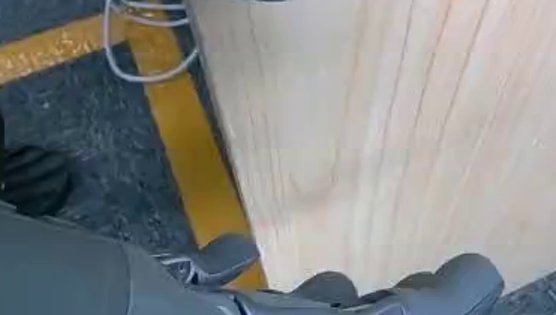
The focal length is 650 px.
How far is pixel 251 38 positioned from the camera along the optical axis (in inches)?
6.49

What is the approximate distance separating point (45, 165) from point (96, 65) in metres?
0.123

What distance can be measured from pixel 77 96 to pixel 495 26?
563 mm

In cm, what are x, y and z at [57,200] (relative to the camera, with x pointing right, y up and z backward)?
(-20.7, -3.9, -63.8)

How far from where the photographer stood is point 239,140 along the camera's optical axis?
205 millimetres

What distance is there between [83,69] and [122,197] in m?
0.151

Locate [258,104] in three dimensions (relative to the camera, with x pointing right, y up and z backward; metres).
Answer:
(-0.005, 0.016, -0.191)

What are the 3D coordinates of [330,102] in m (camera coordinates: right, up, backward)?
(0.017, 0.017, -0.204)

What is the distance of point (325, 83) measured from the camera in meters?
0.194

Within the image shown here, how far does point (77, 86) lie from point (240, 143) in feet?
1.739

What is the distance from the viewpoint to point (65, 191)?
2.118 ft

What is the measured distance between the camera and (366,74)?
0.648 feet

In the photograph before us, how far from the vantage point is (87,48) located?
2.330ft

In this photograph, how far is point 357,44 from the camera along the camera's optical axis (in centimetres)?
18.3

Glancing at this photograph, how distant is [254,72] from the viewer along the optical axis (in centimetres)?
17.8

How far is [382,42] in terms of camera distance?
186mm
